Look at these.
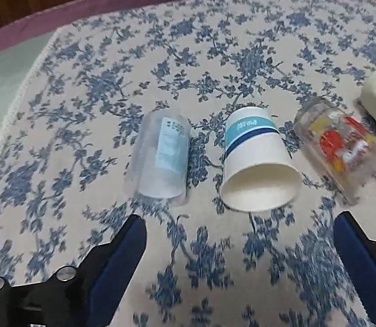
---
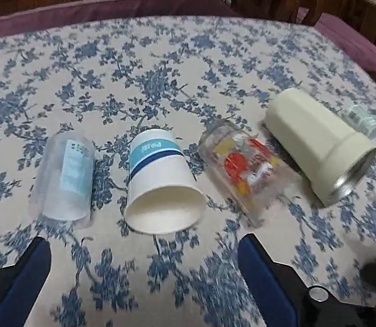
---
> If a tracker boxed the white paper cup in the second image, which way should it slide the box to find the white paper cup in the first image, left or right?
Right.
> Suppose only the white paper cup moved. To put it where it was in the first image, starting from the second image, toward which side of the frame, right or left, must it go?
Right.
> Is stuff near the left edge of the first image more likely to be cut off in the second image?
Yes.
